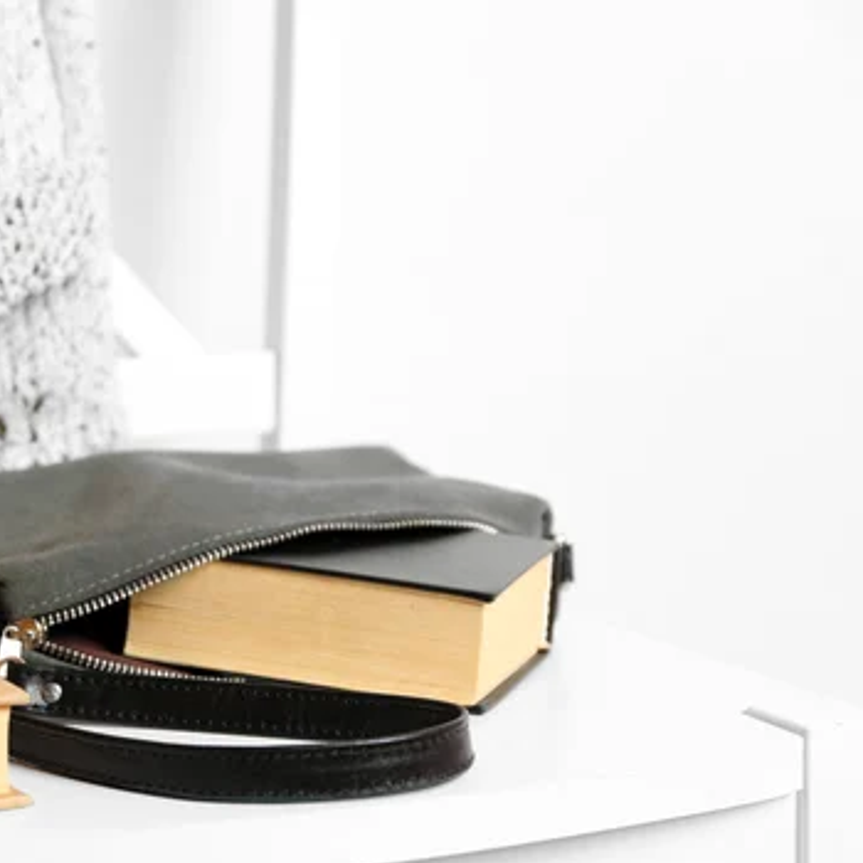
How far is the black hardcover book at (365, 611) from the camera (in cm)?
132.8
